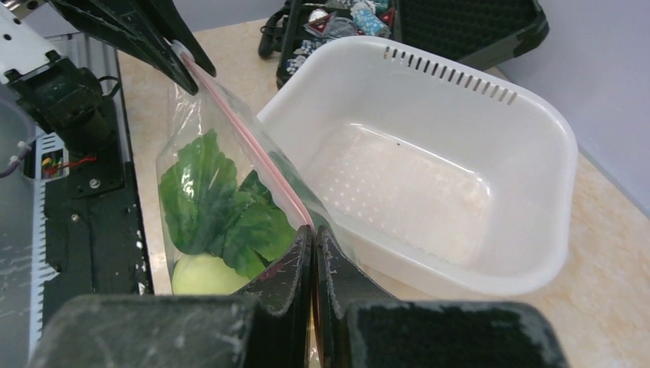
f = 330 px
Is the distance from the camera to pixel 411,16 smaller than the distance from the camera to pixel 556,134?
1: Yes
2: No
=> 2: No
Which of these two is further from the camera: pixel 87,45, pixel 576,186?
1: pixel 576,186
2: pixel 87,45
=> 2: pixel 87,45
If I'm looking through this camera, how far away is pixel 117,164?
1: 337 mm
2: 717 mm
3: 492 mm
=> 3: 492 mm
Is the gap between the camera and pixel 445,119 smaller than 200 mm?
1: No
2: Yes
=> 1: No
